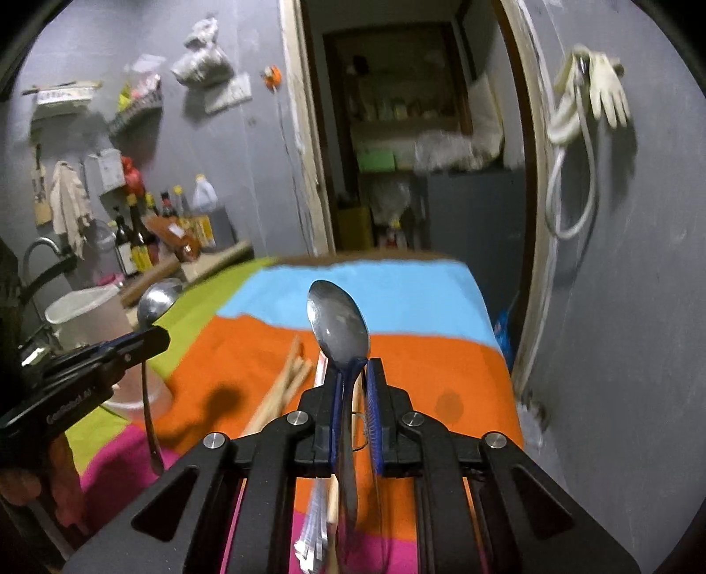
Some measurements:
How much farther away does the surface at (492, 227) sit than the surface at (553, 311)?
28.4 cm
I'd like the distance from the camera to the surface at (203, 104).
62.5 cm
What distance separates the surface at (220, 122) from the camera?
65.4 cm
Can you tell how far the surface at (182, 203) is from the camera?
78.8 cm
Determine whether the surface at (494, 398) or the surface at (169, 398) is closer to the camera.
the surface at (494, 398)
